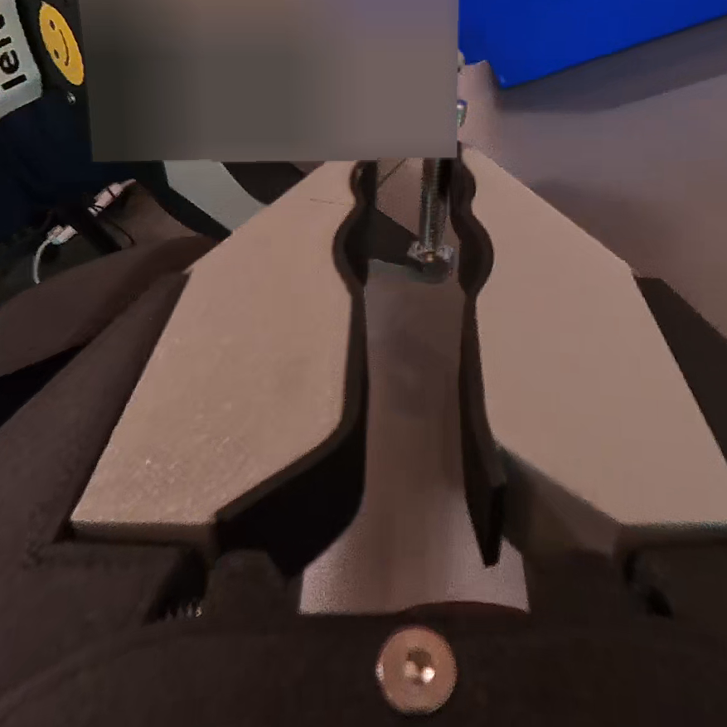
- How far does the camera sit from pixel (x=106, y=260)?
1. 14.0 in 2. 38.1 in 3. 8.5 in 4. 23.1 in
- 4. 23.1 in
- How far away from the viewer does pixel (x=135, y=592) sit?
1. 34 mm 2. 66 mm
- 2. 66 mm
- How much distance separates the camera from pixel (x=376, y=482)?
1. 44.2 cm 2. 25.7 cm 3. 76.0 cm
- 2. 25.7 cm
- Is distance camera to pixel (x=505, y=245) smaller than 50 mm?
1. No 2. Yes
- 1. No
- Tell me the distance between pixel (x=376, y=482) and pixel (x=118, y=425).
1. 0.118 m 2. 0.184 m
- 2. 0.184 m
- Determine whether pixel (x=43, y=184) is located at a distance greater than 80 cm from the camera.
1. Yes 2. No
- 2. No
